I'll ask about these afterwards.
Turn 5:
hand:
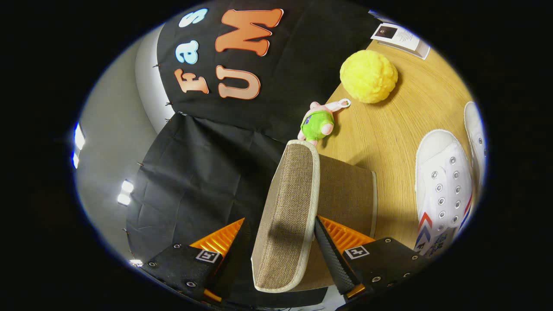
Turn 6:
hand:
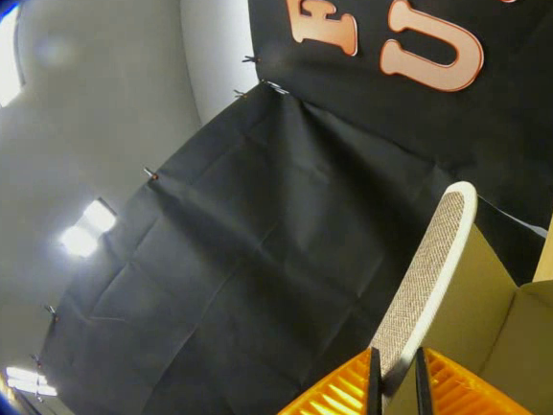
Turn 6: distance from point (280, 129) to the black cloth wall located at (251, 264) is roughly 70.3 centimeters
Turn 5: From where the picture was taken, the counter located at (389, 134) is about 22.1 centimeters away.
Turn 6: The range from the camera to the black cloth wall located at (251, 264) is 98.8 centimeters.
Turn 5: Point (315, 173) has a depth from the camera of 14.7 centimeters.
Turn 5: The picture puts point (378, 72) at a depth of 16.6 centimeters.
